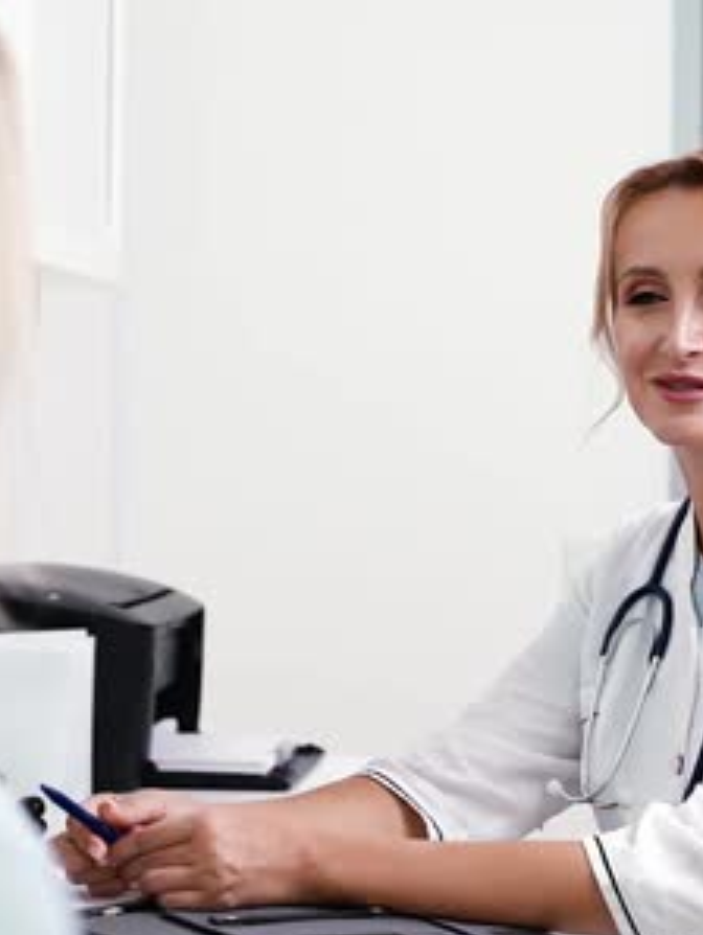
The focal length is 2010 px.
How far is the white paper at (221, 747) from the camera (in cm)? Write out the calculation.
Edges: (150, 737), (288, 756)
True size: about 14.1 cm
Size in the image = sqrt((288 - 150)^2 + (756 - 737)^2) = 139 px
Distance from the camera = focal length * true size / size in the image = 2010 * 14.1 / 139 = 203.9 cm
